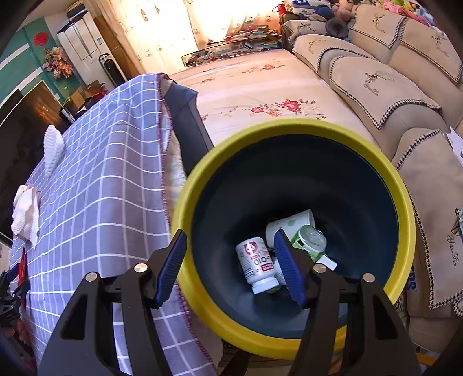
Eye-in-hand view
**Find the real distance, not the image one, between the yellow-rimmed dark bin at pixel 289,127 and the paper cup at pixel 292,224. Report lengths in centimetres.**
17.1 cm.

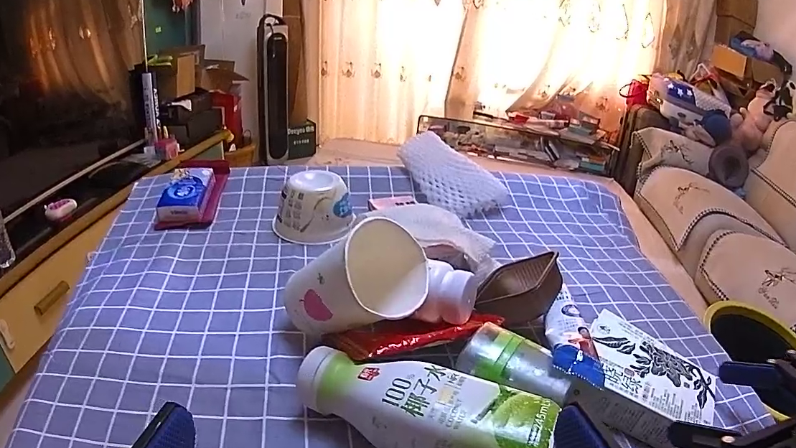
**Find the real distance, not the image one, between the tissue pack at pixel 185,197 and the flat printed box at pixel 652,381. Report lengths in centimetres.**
48.2 cm.

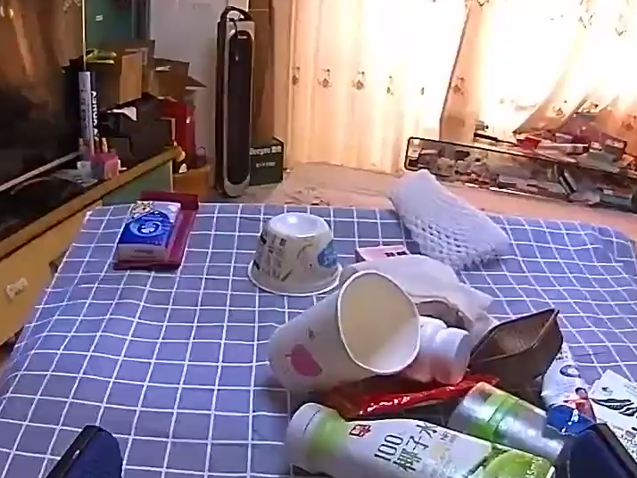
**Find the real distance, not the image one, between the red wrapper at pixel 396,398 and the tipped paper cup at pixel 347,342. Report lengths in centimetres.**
4.5 cm.

